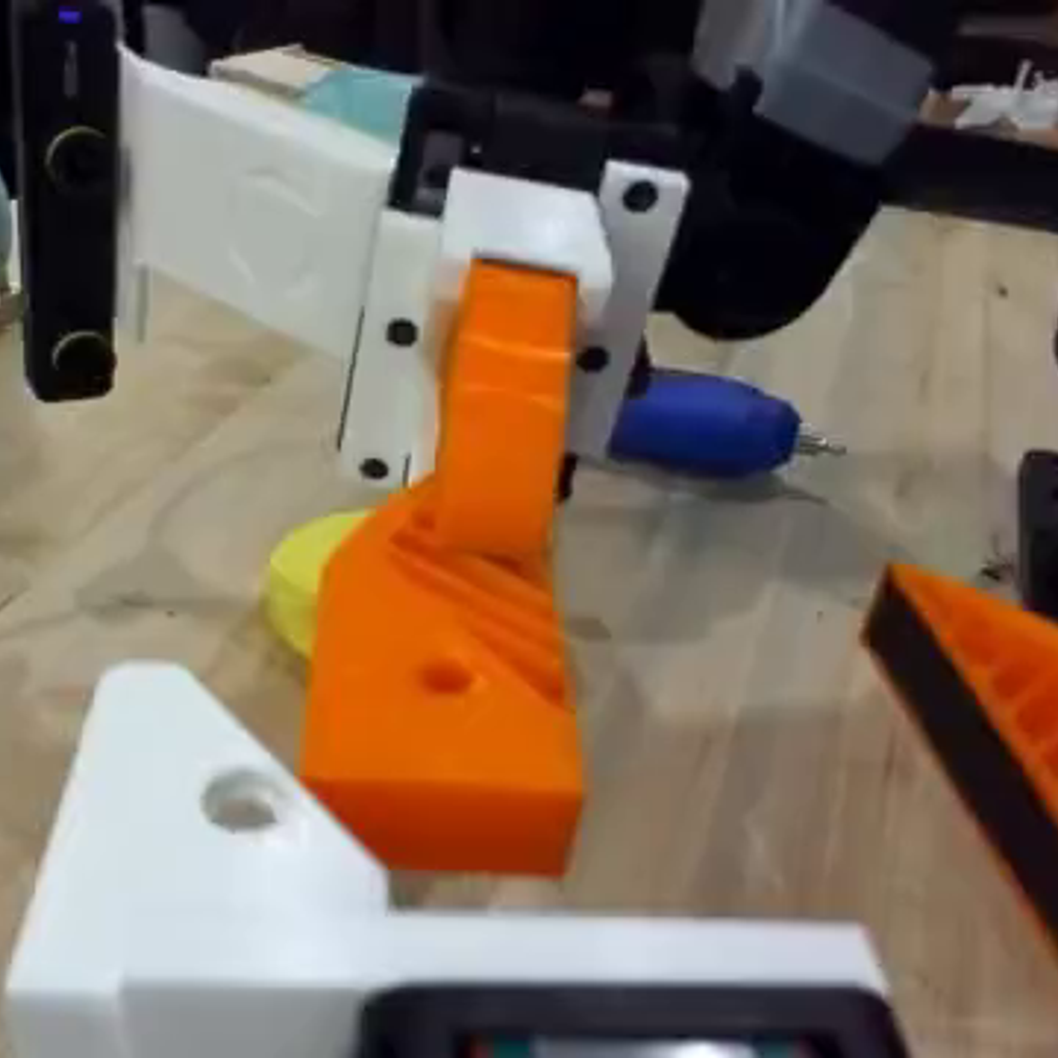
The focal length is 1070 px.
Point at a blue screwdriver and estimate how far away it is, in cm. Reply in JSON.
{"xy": [712, 427], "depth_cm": 50.7}
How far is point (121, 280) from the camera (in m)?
0.336
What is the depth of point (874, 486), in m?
0.528
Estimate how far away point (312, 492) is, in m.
0.509
